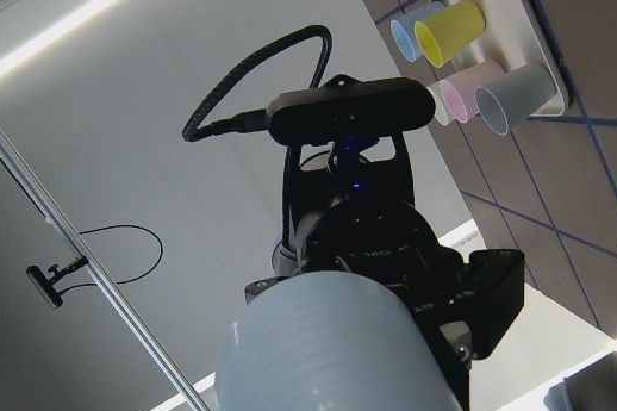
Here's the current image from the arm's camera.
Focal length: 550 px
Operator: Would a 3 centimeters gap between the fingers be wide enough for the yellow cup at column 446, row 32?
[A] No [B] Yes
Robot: A
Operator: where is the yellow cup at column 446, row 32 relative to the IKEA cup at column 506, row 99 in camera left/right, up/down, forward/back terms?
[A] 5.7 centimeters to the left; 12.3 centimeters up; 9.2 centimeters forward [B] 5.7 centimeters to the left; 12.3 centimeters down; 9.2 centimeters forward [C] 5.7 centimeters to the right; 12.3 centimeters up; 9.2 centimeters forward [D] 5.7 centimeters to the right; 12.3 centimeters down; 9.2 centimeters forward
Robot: A
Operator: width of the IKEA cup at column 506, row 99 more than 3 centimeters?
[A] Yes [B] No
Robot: A
